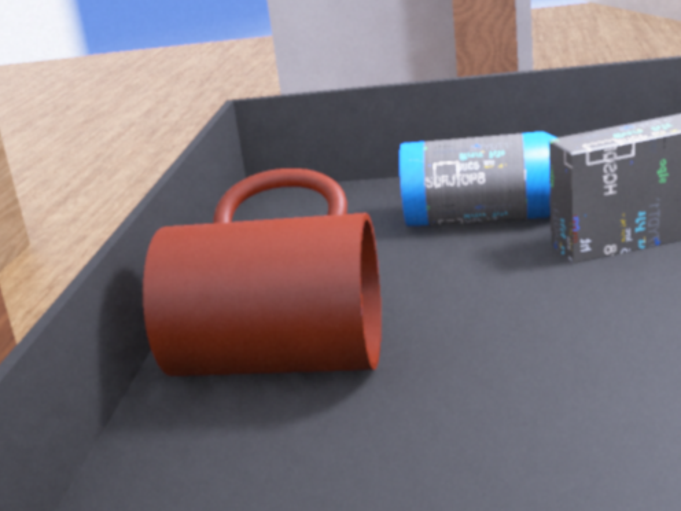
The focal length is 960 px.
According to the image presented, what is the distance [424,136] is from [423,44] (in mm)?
1063

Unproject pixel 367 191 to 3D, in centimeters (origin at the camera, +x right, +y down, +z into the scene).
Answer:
(2.0, -4.8, 72.8)

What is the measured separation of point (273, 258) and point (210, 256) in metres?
0.032

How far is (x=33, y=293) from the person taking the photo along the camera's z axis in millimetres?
2173

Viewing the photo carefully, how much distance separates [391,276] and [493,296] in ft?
0.223

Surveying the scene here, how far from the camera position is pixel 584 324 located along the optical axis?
1.649 ft

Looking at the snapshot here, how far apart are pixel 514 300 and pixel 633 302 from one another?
62 mm

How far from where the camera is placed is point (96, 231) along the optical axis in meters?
2.502

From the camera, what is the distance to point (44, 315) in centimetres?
41.7

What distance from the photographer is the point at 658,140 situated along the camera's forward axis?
0.554 m

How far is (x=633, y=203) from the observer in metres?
0.565

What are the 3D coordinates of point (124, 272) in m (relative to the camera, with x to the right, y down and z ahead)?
(-0.114, 0.009, 0.499)

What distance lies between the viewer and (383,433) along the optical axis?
432mm

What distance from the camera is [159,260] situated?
462 mm
